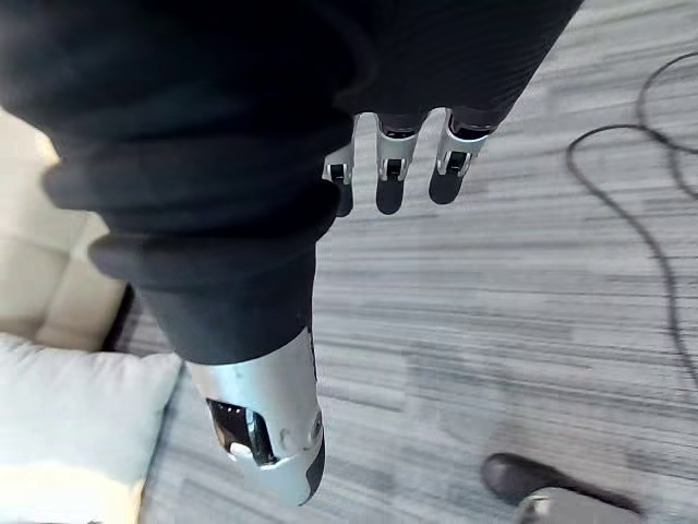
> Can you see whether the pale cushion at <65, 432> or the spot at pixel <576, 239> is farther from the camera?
pale cushion at <65, 432>
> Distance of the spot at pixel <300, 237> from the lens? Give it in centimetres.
6.3
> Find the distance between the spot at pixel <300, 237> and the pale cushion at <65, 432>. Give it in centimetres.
91.3
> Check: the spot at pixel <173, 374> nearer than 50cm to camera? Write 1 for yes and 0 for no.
0
